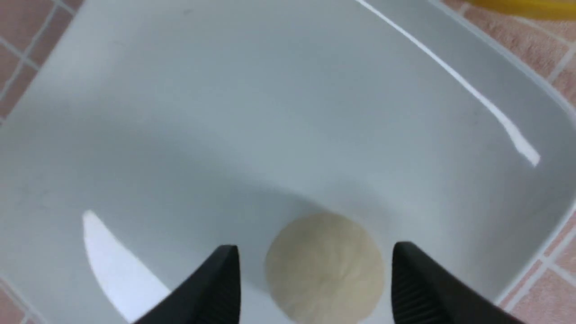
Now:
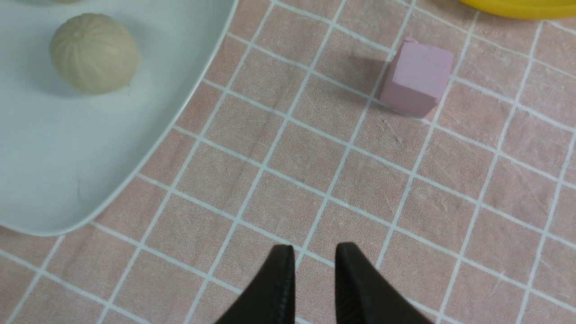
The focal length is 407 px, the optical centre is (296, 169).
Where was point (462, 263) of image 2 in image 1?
out of view
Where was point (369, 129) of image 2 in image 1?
out of view
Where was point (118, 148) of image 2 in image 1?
out of view
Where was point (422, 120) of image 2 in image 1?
out of view
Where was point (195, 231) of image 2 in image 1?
out of view
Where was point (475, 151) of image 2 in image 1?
out of view
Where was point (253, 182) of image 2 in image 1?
out of view
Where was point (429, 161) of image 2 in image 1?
out of view
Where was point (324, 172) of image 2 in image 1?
out of view
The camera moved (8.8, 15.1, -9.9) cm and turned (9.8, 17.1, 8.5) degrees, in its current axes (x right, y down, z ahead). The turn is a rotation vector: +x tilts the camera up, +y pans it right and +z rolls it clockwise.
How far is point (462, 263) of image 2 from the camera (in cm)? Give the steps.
Same point in image 1: out of view, so can't triangulate
Estimated depth ~ 27.6 cm
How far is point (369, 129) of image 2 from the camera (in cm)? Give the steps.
Same point in image 1: out of view, so can't triangulate
Estimated depth ~ 29.6 cm
